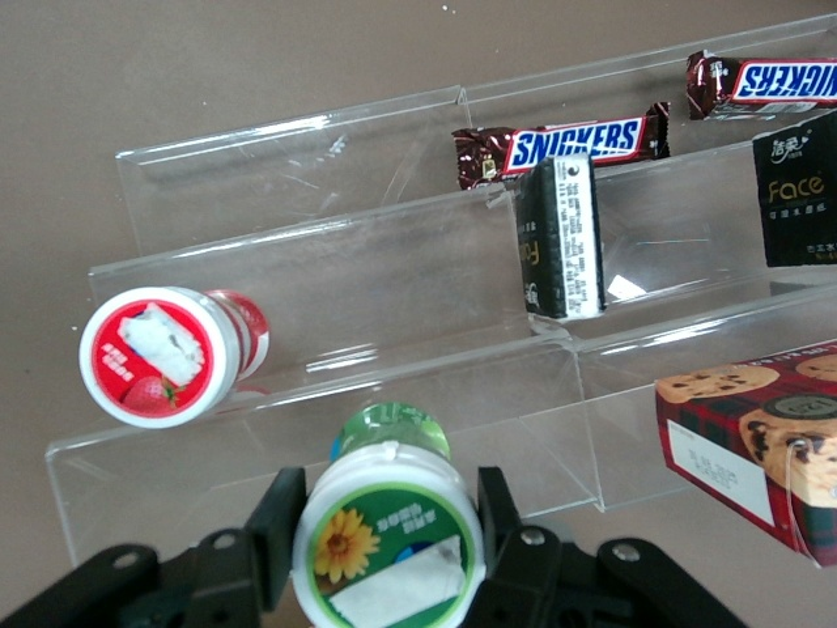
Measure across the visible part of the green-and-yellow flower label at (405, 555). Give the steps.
Actual size ≈ 4.4 cm
Endpoints: (309, 555), (472, 555)
Apparent size = 472 - 309 = 163 px
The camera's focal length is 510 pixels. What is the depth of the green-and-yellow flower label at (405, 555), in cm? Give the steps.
Depth = focal length × actual size / apparent size = 510 × 4.4 / 163 = 13.8 cm
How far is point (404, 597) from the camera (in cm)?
13.5
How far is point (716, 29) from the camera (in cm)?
37.3
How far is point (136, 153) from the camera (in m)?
0.35
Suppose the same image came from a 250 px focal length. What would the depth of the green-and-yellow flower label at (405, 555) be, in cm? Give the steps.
Depth = focal length × actual size / apparent size = 250 × 4.4 / 163 = 6.7 cm
